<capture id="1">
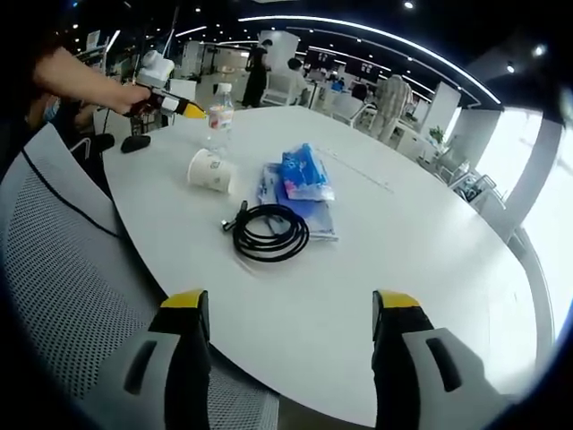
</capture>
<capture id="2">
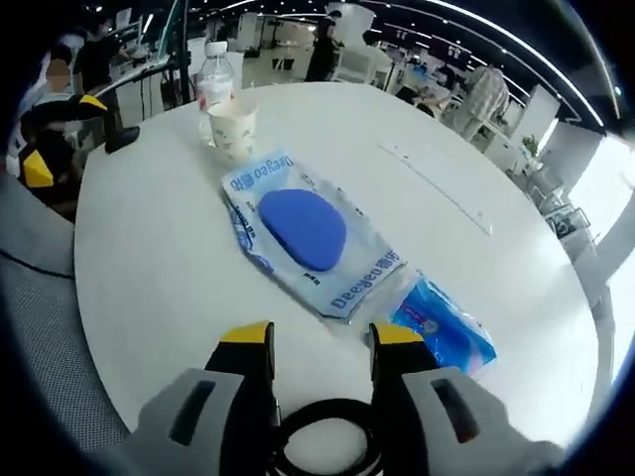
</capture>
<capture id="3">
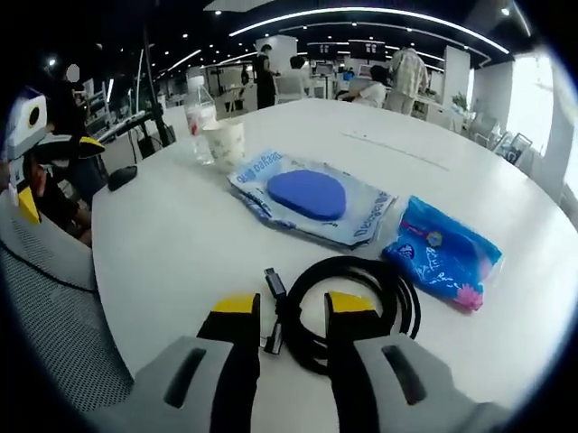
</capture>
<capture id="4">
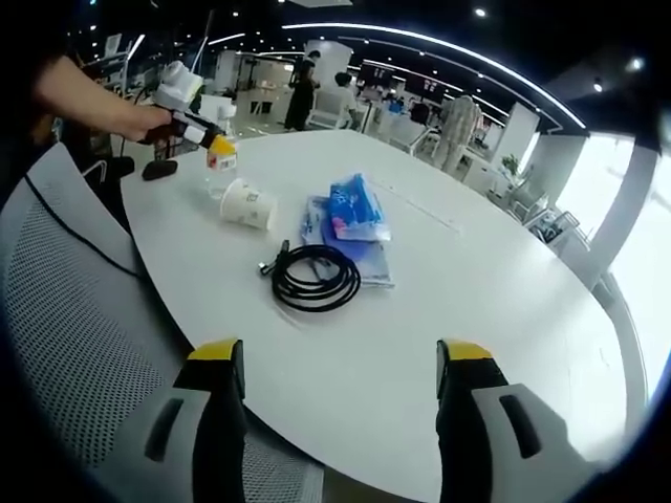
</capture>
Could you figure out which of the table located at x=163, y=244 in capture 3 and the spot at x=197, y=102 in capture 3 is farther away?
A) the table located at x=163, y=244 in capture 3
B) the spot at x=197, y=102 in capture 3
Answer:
B
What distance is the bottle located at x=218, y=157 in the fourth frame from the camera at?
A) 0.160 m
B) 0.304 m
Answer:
B
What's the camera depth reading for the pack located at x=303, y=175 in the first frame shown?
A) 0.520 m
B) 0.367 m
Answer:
B
